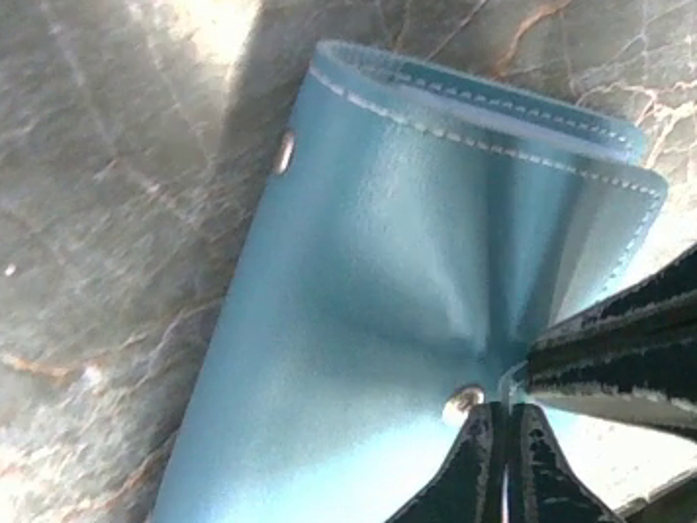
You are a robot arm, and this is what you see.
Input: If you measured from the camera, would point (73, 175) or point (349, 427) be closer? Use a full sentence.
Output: Between point (73, 175) and point (349, 427), the lens is nearest to point (73, 175).
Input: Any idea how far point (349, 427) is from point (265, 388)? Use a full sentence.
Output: distance from point (349, 427) to point (265, 388) is roughly 16 mm
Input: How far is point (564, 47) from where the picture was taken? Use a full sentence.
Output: The range from the camera to point (564, 47) is 146 mm.
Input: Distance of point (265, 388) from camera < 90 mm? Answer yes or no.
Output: no
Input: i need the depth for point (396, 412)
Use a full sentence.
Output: Measured from the camera, point (396, 412) is 146 mm away.
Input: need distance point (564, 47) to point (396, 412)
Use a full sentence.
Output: The Euclidean distance from point (564, 47) to point (396, 412) measures 70 mm.
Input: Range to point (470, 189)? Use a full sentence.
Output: The depth of point (470, 189) is 128 mm.
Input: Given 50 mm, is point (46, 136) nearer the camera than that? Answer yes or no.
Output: no
